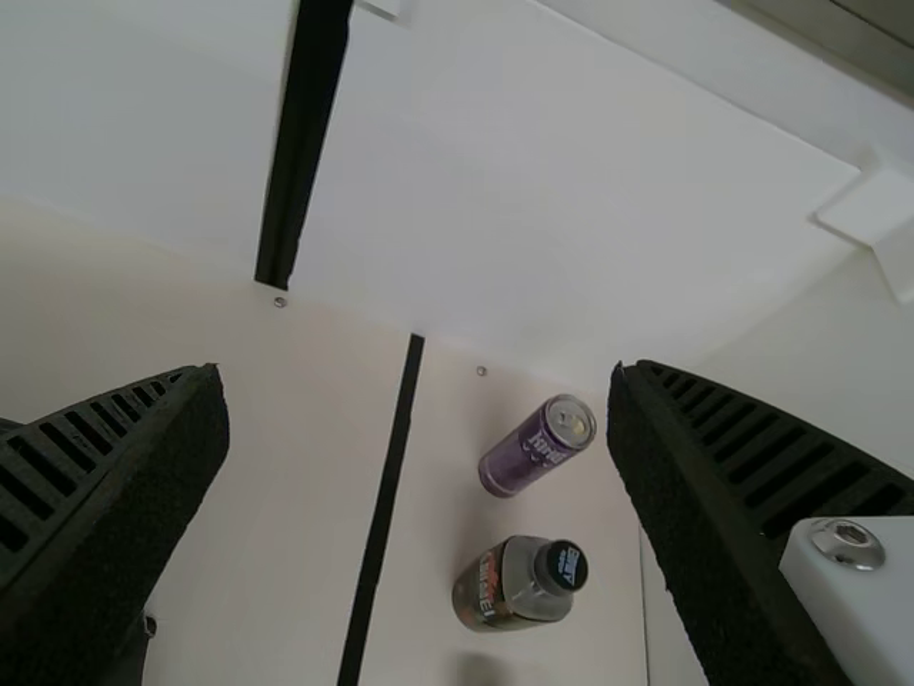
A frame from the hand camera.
> Is the bottle's width under 4.1 centimeters? (yes/no)
No.
> Judging by the image, how wide do you think the can is, in centimeters? Round it.
About 5 centimeters.
> What depth does the camera see the bottle at, in centimeters? Round it.
About 45 centimeters.
> What's the range from the camera to the can, in centimeters? Round it.
About 55 centimeters.
> Can you measure the bottle located at [501, 586] to the can located at [524, 452], in centimeters? Round it.
About 13 centimeters.
